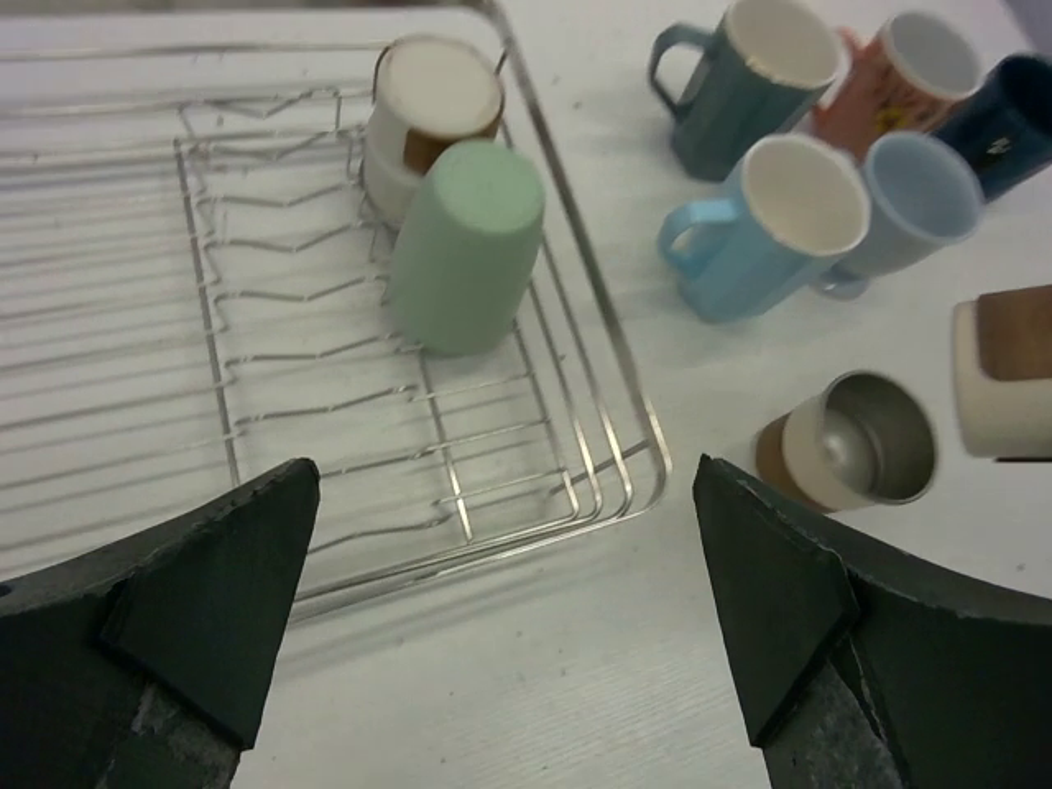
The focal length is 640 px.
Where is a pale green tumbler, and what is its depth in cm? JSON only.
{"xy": [469, 239], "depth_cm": 28.6}
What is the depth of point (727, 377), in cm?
43.9
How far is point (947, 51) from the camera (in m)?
0.469
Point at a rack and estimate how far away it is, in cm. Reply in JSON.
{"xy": [199, 337], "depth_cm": 36.9}
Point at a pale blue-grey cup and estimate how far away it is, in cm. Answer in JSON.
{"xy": [926, 193], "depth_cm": 44.3}
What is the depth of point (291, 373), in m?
0.374
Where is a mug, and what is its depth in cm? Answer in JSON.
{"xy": [791, 212], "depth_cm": 39.4}
